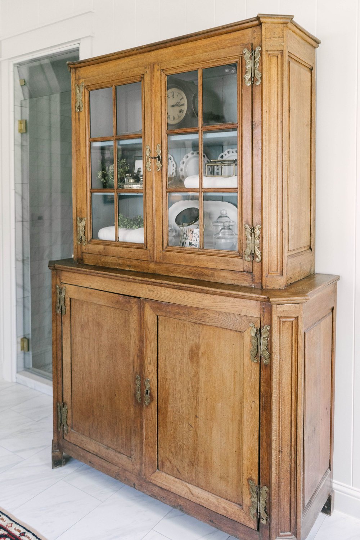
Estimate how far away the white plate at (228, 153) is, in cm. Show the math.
Endpoints: (218, 157), (237, 156)
Physical span ≈ 7.3 cm
Apparent span = √((237 − 218)² + (157 − 156)²) = 19 px
Focal length ≈ 480 px
Depth = focal length × physical span / apparent span = 480 × 7.3 / 19 = 184.4 cm
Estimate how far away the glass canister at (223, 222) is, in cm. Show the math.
Endpoints: (224, 209), (224, 235)
Physical span ≈ 10.0 cm
Apparent span = 235 − 209 = 26 px
Depth = focal length × physical span / apparent span = 480 × 10.0 / 26 = 184.6 cm
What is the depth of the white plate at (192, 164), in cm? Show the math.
Endpoints: (204, 153), (180, 179)
Physical span ≈ 13.7 cm
Apparent span = √((204 − 180)² + (179 − 153)²) = 35 px
Depth = focal length × physical span / apparent span = 480 × 13.7 / 35 = 187.9 cm
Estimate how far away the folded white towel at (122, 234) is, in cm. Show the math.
Endpoints: (97, 233), (143, 235)
Physical span ≈ 20.8 cm
Apparent span = √((143 − 97)² + (235 − 233)²) = 46 px
Depth = focal length × physical span / apparent span = 480 × 20.8 / 46 = 217.0 cm
